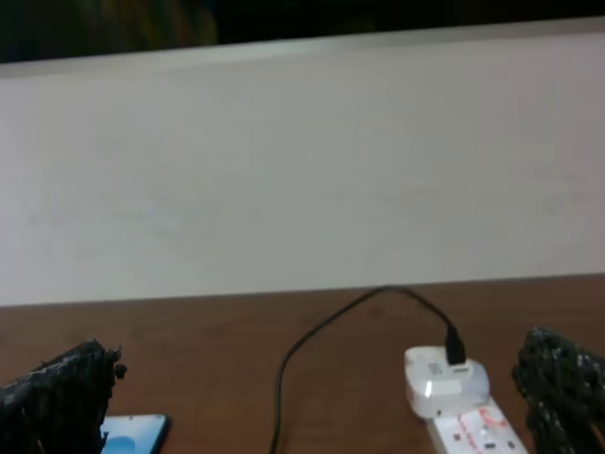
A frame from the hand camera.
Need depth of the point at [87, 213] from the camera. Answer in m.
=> Approximately 0.626 meters.
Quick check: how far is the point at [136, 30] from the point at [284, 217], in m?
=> Approximately 0.337 meters.
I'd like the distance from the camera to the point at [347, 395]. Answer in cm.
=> Approximately 42.6 centimeters.
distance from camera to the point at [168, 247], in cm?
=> Approximately 64.0 centimeters.
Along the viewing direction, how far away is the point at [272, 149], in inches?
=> Approximately 23.4 inches.
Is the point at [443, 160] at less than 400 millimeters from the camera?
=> No.
